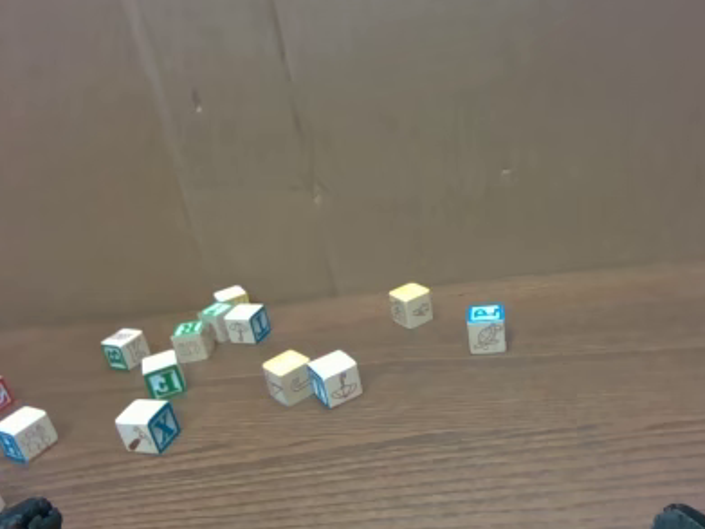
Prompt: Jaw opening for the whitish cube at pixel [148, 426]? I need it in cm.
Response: Roughly 4.3 cm.

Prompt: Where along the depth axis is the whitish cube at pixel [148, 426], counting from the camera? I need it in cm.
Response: Roughly 43.2 cm.

